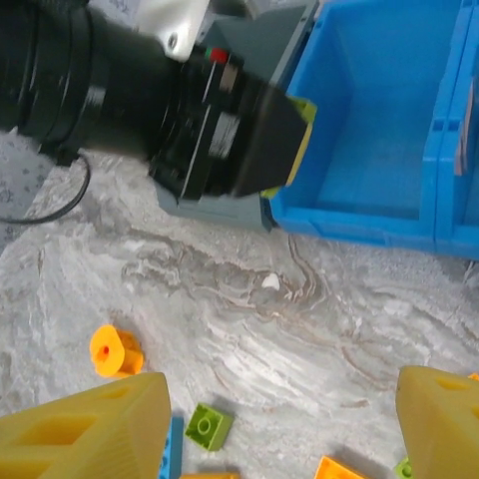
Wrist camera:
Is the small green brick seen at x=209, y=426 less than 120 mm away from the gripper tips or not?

No.

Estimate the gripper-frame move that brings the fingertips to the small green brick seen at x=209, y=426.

63 mm left; 230 mm down; 176 mm forward.

